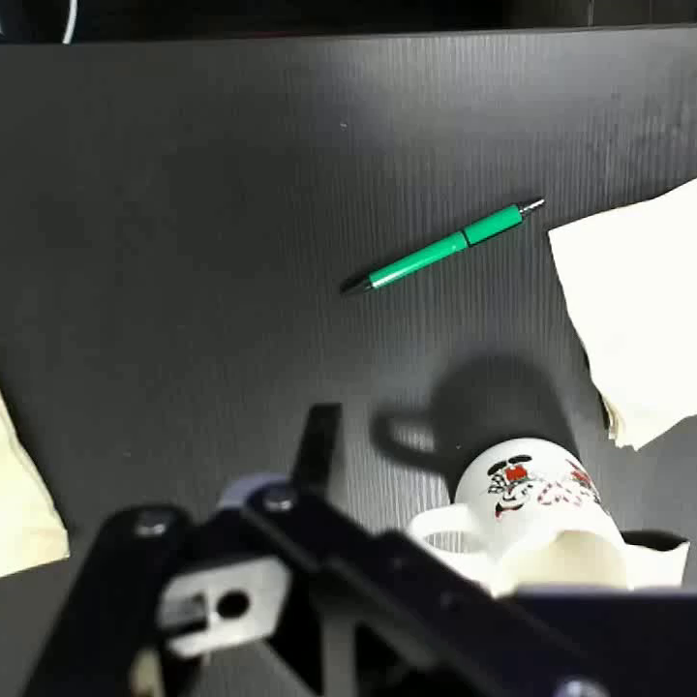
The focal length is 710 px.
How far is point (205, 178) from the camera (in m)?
0.421
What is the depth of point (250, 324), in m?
0.454
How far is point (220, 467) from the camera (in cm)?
49.1
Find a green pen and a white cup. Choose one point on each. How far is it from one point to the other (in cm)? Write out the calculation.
Green pen: pixel (495, 224), depth ≈ 43.5 cm
White cup: pixel (530, 514), depth ≈ 42.1 cm
Offset in the image plane ≈ 17.6 cm
Depth offset = 43.5 - 42.1 = 1.4 cm
Straight-line distance = sqrt(offset in the image plane^2 + depth offset^2) = sqrt(17.6^2 + 1.4^2) = 17.7 cm
